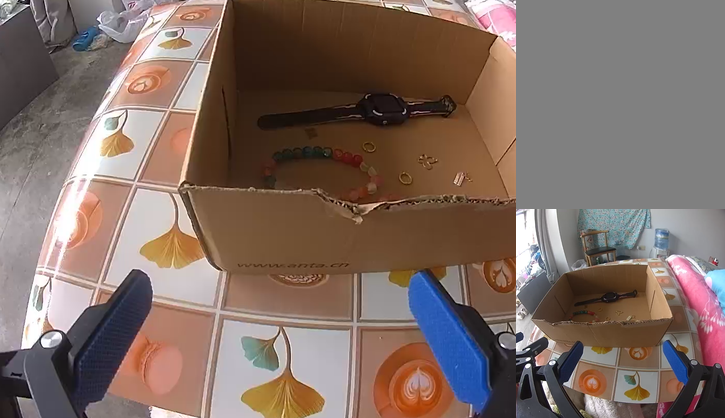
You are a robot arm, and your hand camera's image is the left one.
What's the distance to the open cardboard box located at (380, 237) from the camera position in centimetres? Around 16.5 cm
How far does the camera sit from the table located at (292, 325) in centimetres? Around 20.4 cm
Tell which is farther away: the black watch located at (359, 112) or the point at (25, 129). The point at (25, 129)
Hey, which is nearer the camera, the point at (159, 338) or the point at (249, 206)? The point at (249, 206)
